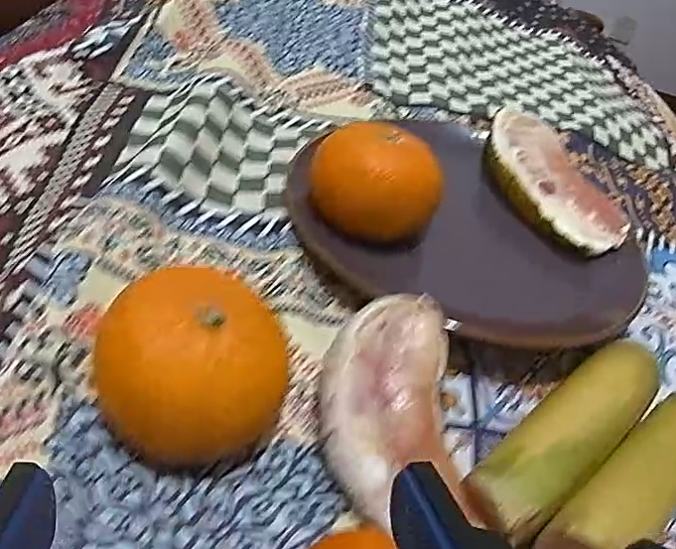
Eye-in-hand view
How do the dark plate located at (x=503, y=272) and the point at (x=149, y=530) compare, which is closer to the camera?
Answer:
the point at (x=149, y=530)
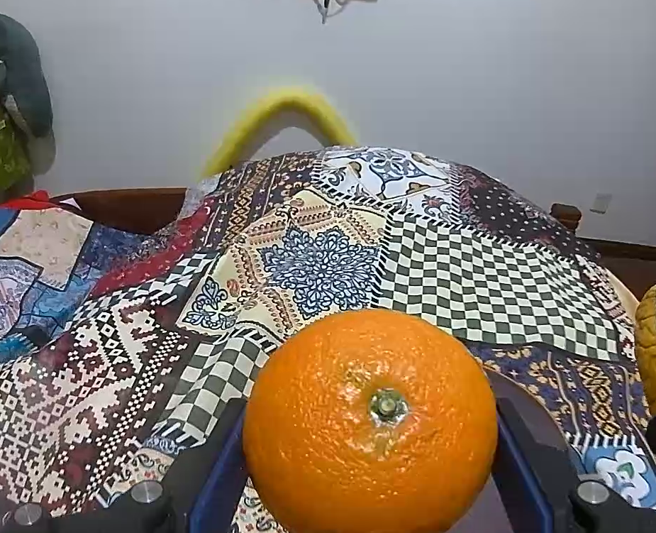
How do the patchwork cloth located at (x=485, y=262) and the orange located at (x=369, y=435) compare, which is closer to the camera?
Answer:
the orange
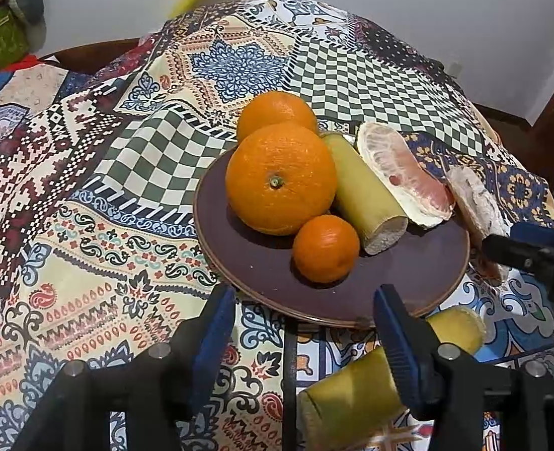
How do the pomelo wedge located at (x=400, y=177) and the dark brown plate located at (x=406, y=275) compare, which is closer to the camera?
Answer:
the dark brown plate
